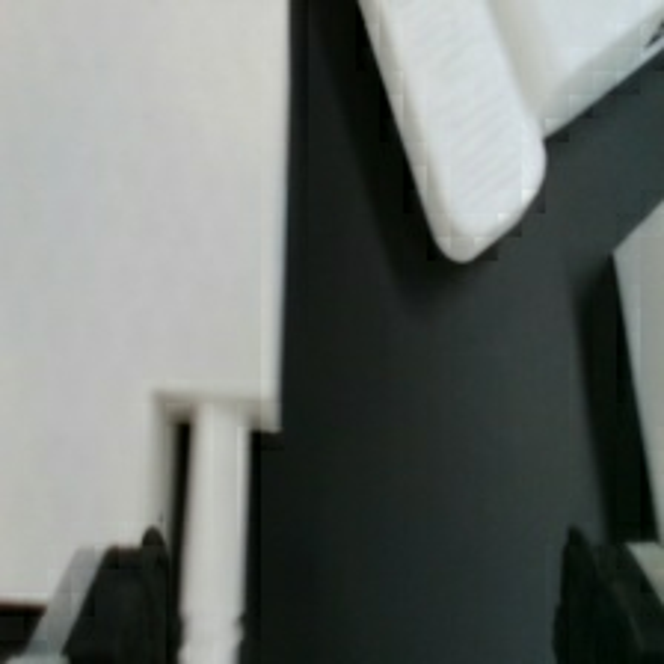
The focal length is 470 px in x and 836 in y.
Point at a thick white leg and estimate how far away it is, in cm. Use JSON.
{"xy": [214, 532], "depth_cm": 12.2}
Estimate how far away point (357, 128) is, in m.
0.166
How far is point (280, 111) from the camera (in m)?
0.133
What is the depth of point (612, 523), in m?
0.151
